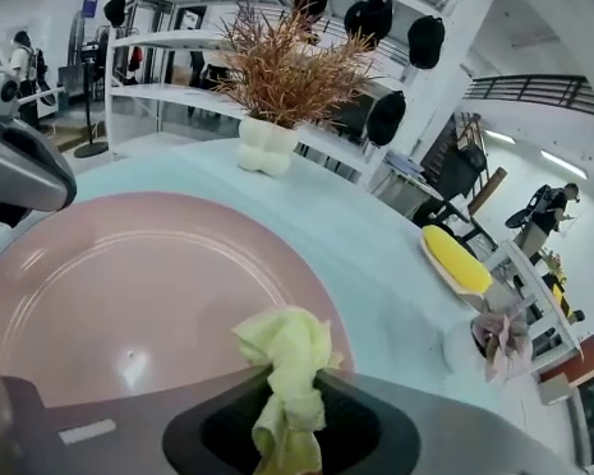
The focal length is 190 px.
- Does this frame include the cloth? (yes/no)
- yes
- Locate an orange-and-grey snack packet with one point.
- The camera can't see the orange-and-grey snack packet from here.
